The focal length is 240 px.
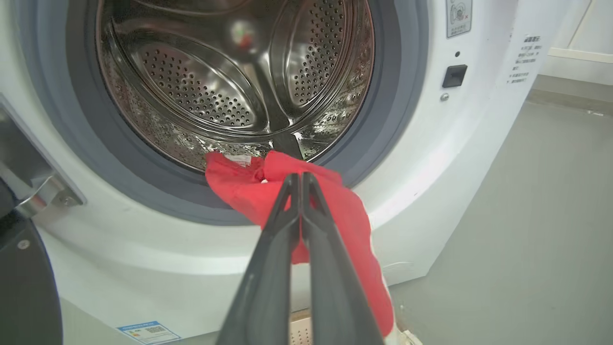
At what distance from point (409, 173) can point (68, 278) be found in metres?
0.45

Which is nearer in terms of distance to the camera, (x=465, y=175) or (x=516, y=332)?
(x=465, y=175)

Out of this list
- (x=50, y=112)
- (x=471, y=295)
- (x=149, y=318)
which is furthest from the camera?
(x=471, y=295)

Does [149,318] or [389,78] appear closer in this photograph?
[389,78]

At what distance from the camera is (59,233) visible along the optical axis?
0.24 m

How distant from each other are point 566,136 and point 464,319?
1.01m

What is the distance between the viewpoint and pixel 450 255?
588 millimetres

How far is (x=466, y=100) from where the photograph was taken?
258 mm

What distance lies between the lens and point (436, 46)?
8.60 inches

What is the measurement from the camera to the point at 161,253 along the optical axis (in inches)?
11.93

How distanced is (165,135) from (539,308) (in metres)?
0.89

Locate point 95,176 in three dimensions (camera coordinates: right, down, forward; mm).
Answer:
(-207, 11, 225)

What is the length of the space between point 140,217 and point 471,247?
0.72m

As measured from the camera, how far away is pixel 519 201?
0.70 meters

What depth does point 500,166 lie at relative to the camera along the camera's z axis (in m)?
0.83

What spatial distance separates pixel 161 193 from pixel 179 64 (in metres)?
0.42

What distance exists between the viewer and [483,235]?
0.62 meters

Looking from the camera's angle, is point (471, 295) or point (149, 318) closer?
point (149, 318)

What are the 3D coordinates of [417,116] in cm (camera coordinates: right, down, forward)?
(12.6, -5.5, 26.4)

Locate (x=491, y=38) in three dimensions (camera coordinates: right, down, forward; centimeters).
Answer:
(17.8, -12.1, 21.7)

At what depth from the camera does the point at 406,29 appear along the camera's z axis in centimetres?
20.2

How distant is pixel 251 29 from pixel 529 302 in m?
0.89

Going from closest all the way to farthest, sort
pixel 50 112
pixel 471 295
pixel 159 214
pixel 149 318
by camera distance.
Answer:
pixel 50 112 → pixel 159 214 → pixel 149 318 → pixel 471 295
